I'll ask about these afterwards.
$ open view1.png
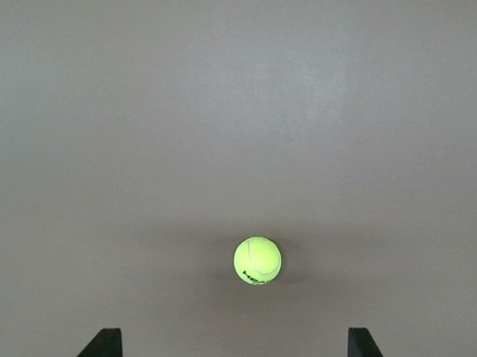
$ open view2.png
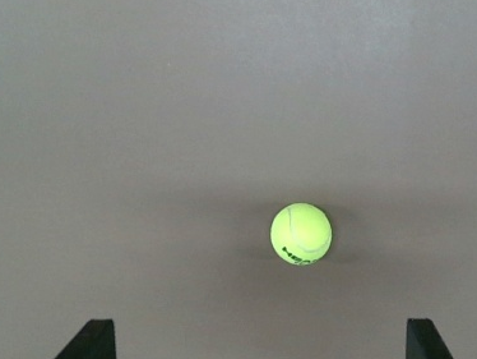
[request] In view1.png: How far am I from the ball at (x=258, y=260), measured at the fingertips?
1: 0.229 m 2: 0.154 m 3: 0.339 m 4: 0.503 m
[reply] 3: 0.339 m
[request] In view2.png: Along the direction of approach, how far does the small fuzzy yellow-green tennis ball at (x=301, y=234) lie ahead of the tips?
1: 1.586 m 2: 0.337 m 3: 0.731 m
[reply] 2: 0.337 m
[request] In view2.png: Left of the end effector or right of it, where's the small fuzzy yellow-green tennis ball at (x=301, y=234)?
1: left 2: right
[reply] 2: right
